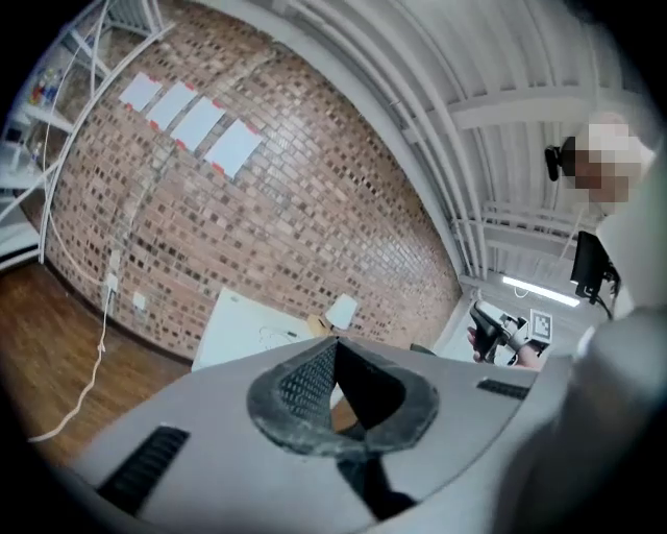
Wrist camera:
What depth would a depth sensor at the camera report for the table at <245, 330> in inches?

26.4

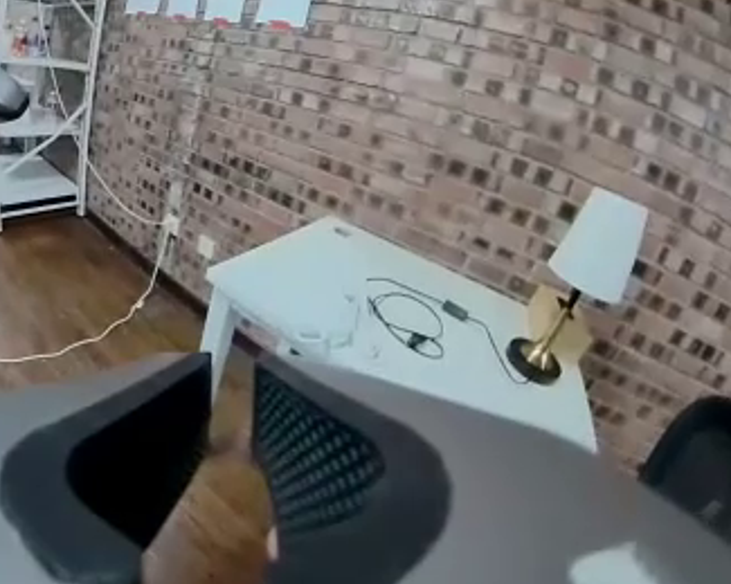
What depth would a depth sensor at the camera report for the surface at <394, 239> in inches?

43.8

